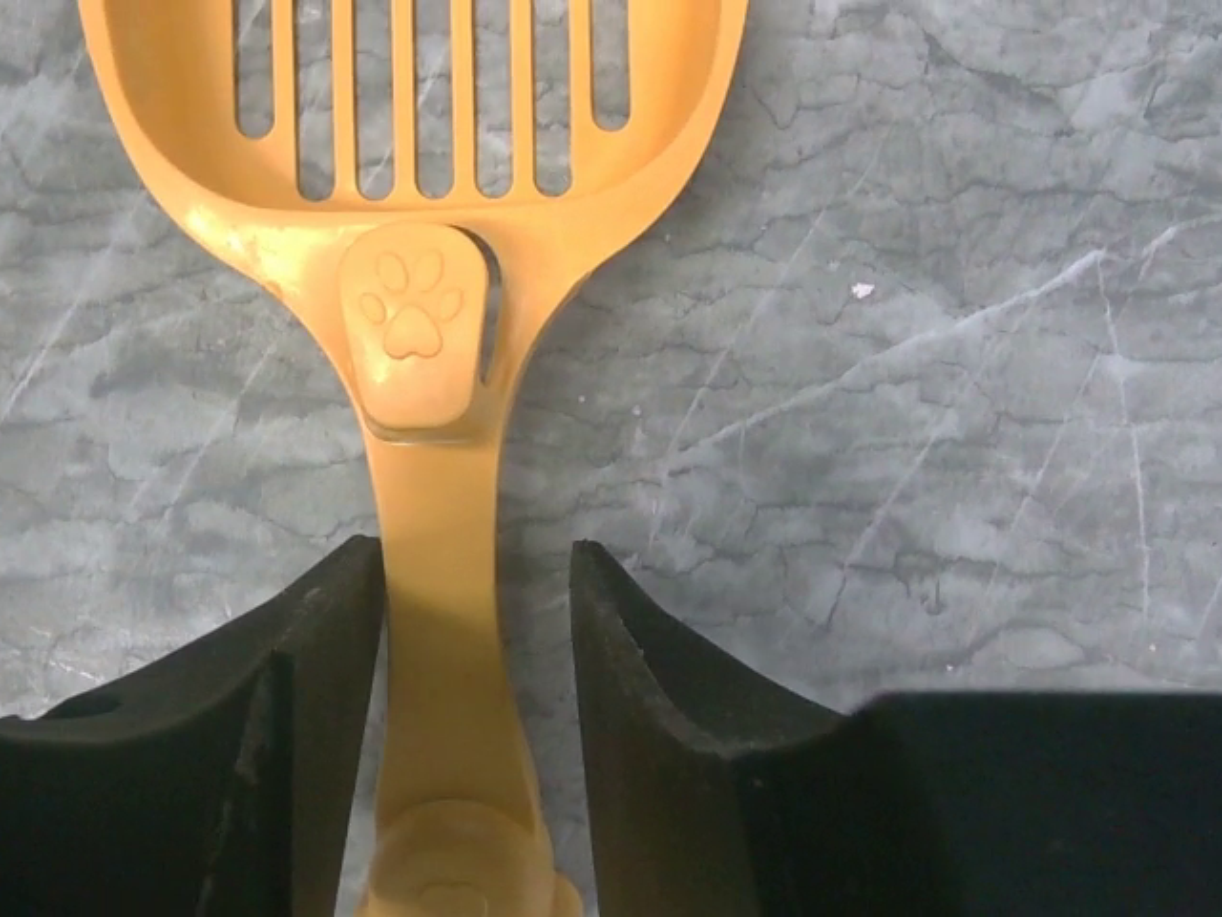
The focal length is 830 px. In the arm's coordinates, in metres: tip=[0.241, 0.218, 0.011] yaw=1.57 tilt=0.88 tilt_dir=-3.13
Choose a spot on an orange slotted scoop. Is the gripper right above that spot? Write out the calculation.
Orange slotted scoop: at (375, 268)
Going straight down, the gripper lands at: (473, 558)
Gap right in the picture ≈ -0.010 m
Gap up in the picture ≈ 0.043 m
Picture right, in the arm's axes = (cos(yaw), sin(yaw)) = (cos(1.57), sin(1.57)) = (0.001, 1.000)
Picture up, in the arm's axes = (-sin(yaw), cos(yaw)) = (-1.000, 0.001)
Move = gap right × picture right + gap up × picture up = -0.010 × (0.001, 1.000) + 0.043 × (-1.000, 0.001) = (-0.043, -0.010) m
Goal = tip + move = (0.241, 0.218) + (-0.043, -0.010) = (0.198, 0.208) m
Distance to move = √((-0.043)² + (-0.010)²) = 0.044 m
Lined up (within 0.02 m)? 0.044 ≥ 0.02, so no
